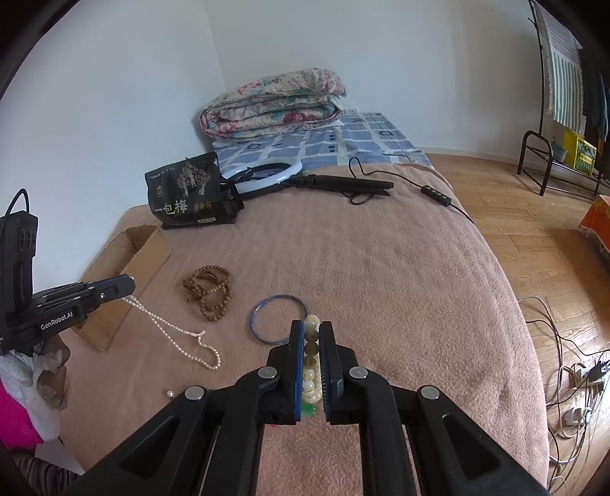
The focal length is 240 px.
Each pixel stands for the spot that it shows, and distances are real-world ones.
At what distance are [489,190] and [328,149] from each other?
100.5cm

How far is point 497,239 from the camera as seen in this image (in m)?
0.729

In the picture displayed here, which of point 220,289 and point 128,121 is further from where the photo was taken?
point 128,121

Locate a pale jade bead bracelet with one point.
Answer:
(311, 366)

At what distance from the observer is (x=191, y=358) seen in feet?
0.825

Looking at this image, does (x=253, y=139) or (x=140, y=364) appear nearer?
(x=140, y=364)

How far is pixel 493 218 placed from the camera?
82.4 centimetres

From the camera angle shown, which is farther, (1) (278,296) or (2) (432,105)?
(2) (432,105)

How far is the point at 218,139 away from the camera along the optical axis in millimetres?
1063

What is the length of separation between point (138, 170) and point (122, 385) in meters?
0.811

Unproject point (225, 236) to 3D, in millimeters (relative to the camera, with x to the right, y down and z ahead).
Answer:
(-154, -54, 427)

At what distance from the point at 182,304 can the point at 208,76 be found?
1471 millimetres

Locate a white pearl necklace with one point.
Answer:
(172, 330)

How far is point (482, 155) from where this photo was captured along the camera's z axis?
130.5cm

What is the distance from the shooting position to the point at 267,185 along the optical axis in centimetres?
50.5

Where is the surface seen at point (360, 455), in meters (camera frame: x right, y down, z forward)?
(0.047, 0.168, 0.153)

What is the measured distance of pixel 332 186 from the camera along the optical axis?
0.472m

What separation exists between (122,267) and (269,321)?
413mm

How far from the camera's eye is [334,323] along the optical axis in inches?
10.22
